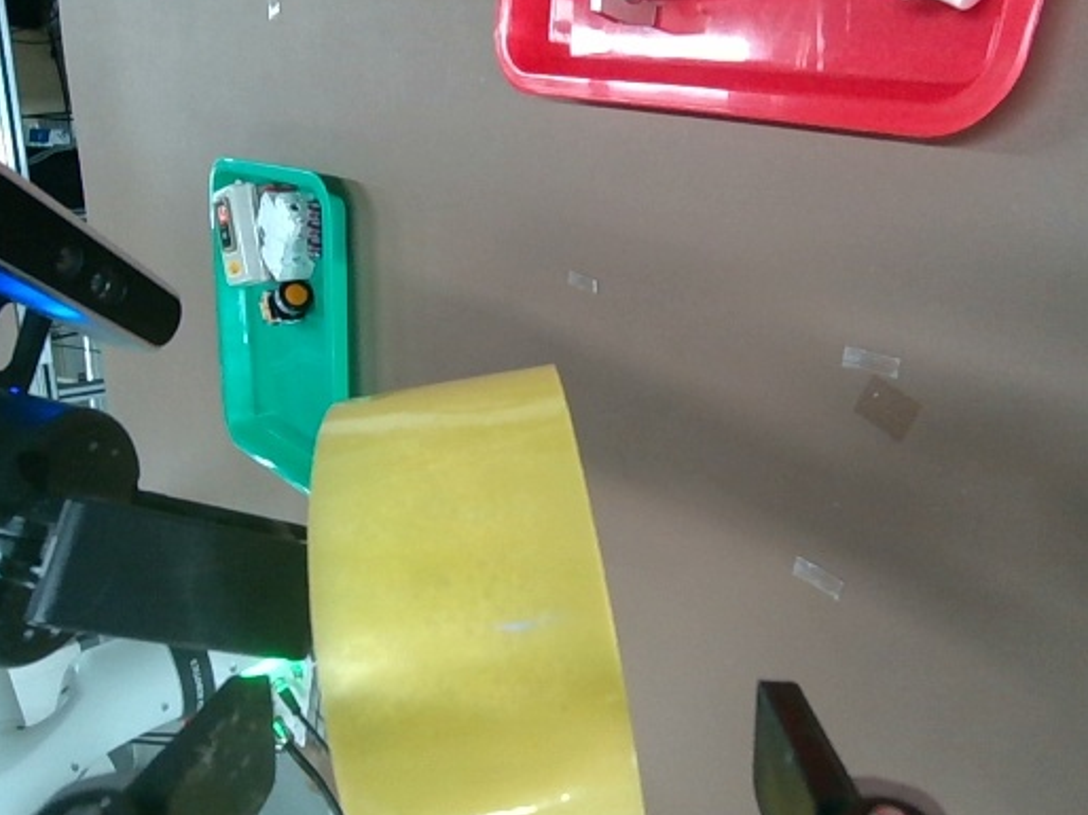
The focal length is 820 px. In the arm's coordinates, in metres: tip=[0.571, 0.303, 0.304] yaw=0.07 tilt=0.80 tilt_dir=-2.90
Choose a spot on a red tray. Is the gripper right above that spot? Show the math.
Red tray: pixel (790, 37)
Where the gripper would land: (522, 697)
Error right in the picture ≈ -0.130 m (measured parallel to the ground, though from here the point appears right of the landing spot)
Error up in the picture ≈ 0.177 m
Picture right, in the arm's axes = (cos(yaw), sin(yaw)) = (cos(0.07), sin(0.07)) = (0.998, 0.070)
Picture up, in the arm's axes = (-sin(yaw), cos(yaw)) = (-0.070, 0.998)
Move = error right × picture right + error up × picture up = -0.130 × (0.998, 0.070) + 0.177 × (-0.070, 0.998) = (-0.142, 0.168) m
Goal = tip + move = (0.571, 0.303) + (-0.142, 0.168) = (0.429, 0.471) m
Distance to move = √((-0.142)² + 0.168²) = 0.220 m
Lined up (within 0.02 m)? 0.220 ≥ 0.02, so no
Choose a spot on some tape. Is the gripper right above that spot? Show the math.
Tape: pixel (479, 733)
Where the gripper would land: (522, 697)
Error right in the picture ≈ 0.014 m (measured parallel to the ground, though from here the point appears left of the landing spot)
Error up in the picture ≈ 0.009 m (measured parallel to the ground, though from here the point appears below the landing spot)
Picture right, in the arm's axes = (cos(yaw), sin(yaw)) = (cos(0.07), sin(0.07)) = (0.998, 0.070)
Picture up, in the arm's axes = (-sin(yaw), cos(yaw)) = (-0.070, 0.998)
Move = error right × picture right + error up × picture up = 0.014 × (0.998, 0.070) + 0.009 × (-0.070, 0.998) = (0.013, 0.010) m
Goal = tip + move = (0.571, 0.303) + (0.013, 0.010) = (0.584, 0.313) m
Distance to move = √(0.013² + 0.010²) = 0.016 m
Lined up (within 0.02 m)? 0.016 < 0.02, so yes
